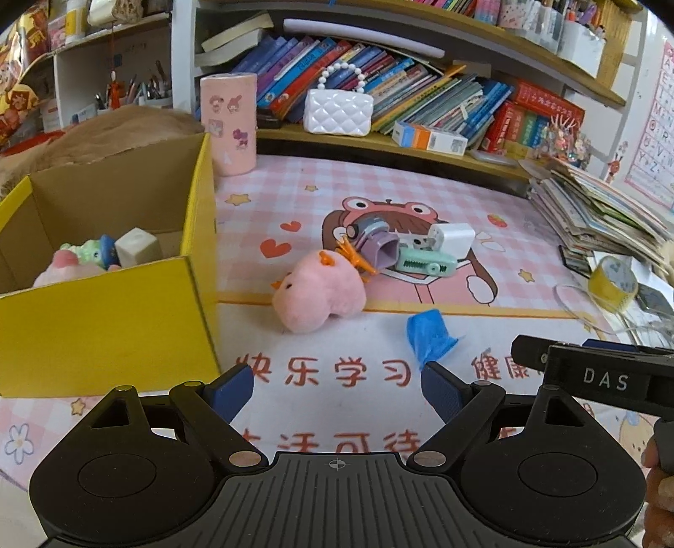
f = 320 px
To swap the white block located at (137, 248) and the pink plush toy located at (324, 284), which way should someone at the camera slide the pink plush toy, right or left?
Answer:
left
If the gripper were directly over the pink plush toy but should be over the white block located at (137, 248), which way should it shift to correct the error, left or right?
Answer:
left
